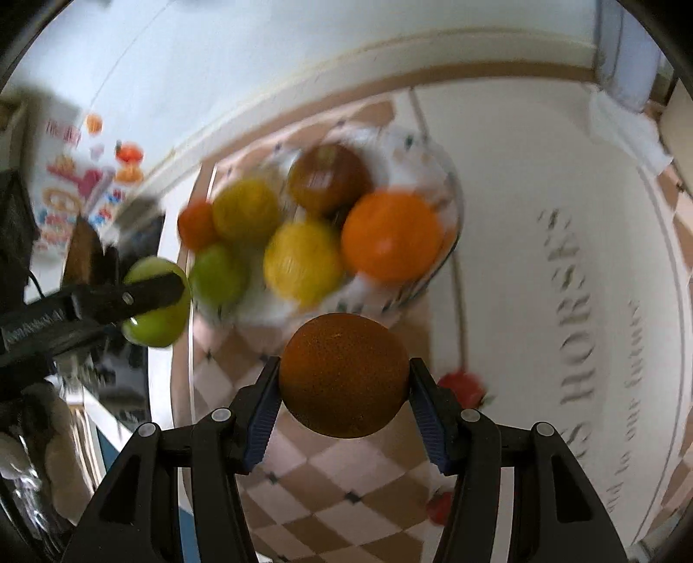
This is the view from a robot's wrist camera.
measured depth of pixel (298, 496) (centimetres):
19
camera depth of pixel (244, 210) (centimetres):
20
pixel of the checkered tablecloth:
(347, 468)
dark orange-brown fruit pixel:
(344, 375)
